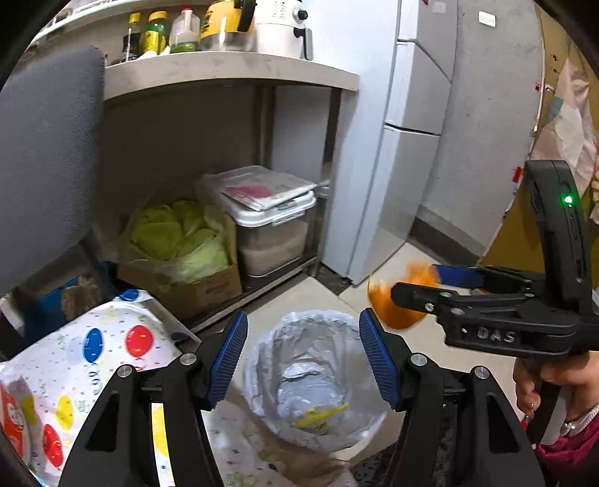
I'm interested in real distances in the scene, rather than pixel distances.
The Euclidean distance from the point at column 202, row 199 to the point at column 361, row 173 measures 47cm.
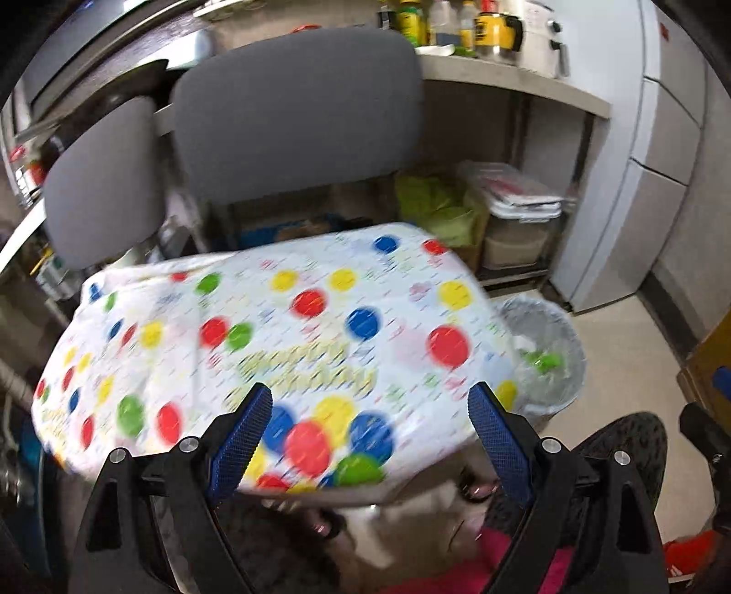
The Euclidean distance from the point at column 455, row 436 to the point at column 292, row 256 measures 34cm.
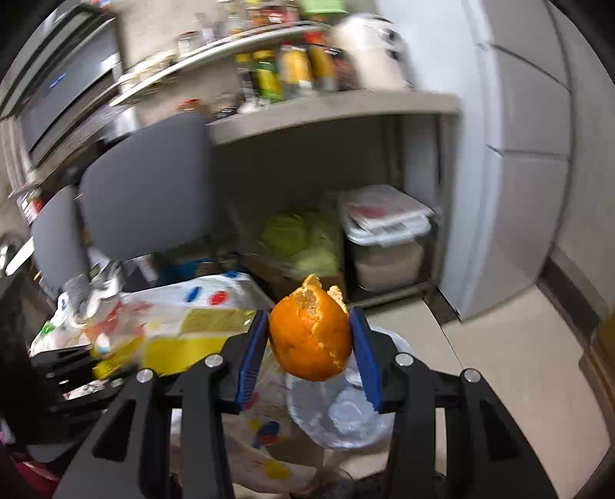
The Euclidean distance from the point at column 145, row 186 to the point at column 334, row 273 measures 57cm.
